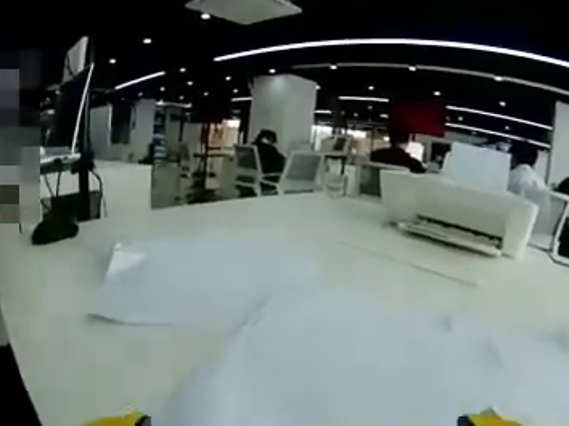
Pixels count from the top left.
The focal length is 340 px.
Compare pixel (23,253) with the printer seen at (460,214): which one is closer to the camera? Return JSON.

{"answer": "pixel (23,253)"}

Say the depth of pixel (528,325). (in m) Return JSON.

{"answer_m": 0.345}

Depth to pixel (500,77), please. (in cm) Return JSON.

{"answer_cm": 403.6}

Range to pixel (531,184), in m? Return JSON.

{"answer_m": 1.593}

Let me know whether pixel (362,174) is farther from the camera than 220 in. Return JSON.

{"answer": false}

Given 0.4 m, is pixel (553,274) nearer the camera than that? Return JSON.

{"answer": false}

